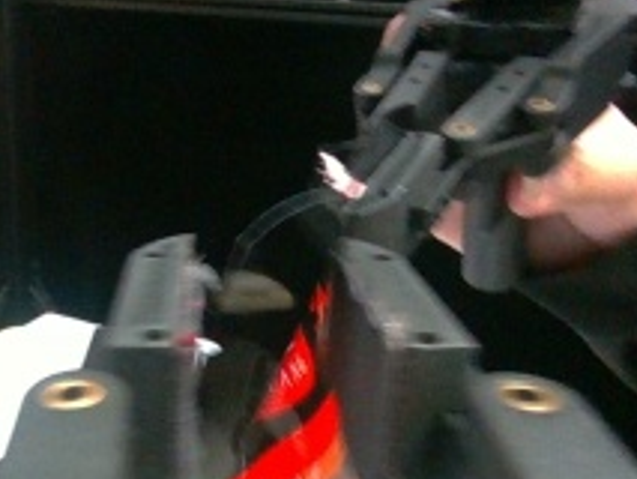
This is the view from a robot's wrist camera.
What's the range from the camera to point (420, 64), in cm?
22.7 cm.
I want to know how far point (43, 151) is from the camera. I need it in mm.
1247 mm.
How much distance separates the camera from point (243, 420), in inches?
4.8 in.
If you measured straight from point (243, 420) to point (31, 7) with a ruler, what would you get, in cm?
126.2 cm.
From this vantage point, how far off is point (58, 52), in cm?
118.4 cm.
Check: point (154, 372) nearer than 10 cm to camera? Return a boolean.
True
